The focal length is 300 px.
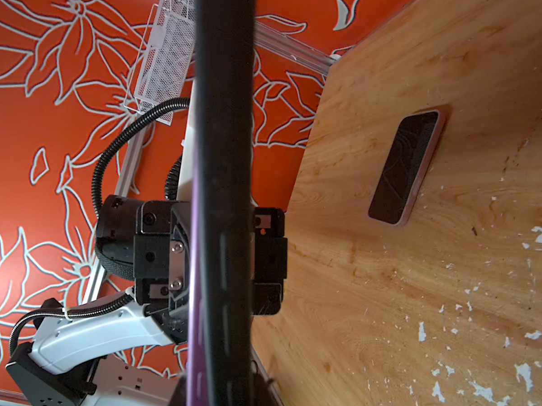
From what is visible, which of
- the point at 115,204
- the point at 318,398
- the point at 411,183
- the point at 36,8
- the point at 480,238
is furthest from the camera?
the point at 36,8

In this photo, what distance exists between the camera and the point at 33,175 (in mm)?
657

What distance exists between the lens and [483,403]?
0.29m

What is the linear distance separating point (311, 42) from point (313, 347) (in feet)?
2.27

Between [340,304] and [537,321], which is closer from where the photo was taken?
[537,321]

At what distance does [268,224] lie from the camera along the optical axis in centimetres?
21.2

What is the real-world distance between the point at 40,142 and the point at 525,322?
2.895 ft

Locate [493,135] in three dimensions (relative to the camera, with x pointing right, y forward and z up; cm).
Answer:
(22.9, 36.9, 6.6)

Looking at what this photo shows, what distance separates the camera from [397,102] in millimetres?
540

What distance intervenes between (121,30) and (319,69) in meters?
0.53

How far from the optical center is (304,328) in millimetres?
571

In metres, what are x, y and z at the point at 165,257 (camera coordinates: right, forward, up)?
(-0.069, 0.187, -0.033)

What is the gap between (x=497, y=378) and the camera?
288 millimetres

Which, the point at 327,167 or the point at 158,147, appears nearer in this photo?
the point at 327,167

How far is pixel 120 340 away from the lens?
0.30 meters

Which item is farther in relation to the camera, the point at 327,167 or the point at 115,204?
the point at 327,167

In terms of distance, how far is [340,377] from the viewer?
449mm

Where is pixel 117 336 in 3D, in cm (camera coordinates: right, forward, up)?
(-16.5, 30.1, -13.5)

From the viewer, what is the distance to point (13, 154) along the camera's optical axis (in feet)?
2.10

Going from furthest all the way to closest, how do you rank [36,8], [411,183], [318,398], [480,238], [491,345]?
[36,8] → [318,398] → [411,183] → [480,238] → [491,345]

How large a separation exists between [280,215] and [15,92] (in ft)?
2.59

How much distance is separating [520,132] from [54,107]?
33.27 inches

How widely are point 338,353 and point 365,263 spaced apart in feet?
0.43
